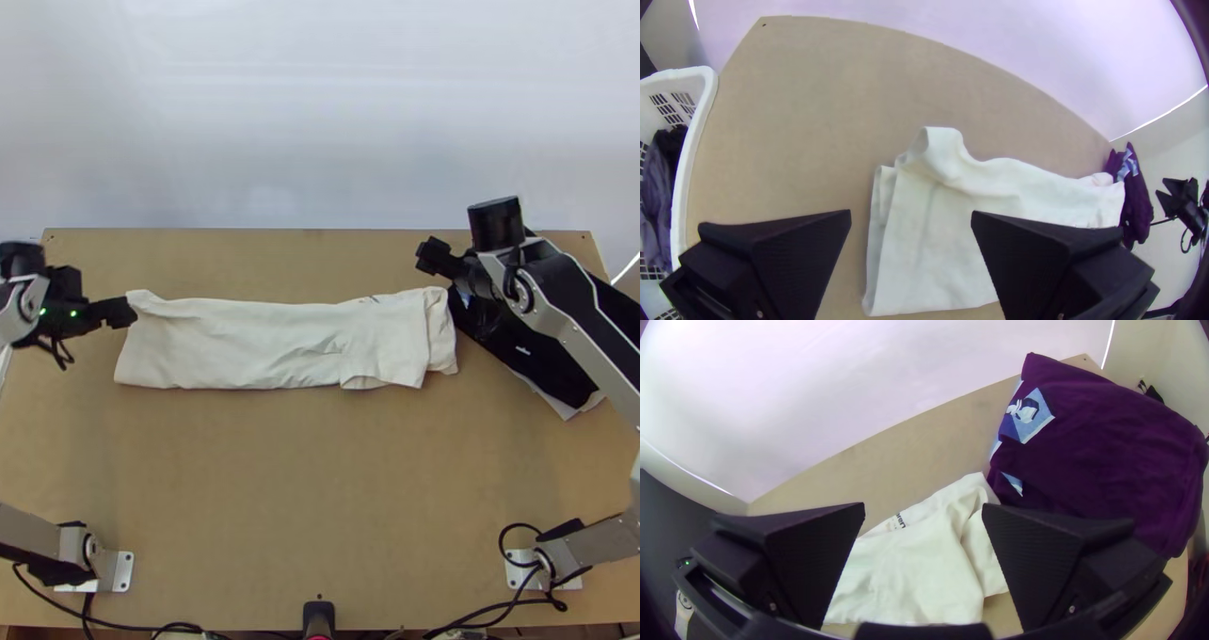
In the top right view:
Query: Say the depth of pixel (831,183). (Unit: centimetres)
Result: 18.9 cm
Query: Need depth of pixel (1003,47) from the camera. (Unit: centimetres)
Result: 41.0 cm
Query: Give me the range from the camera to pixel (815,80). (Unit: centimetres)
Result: 21.3 cm
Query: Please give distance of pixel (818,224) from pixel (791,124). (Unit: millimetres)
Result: 162 mm
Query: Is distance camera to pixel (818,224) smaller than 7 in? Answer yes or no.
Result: yes
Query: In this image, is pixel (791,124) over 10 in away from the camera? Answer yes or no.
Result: no
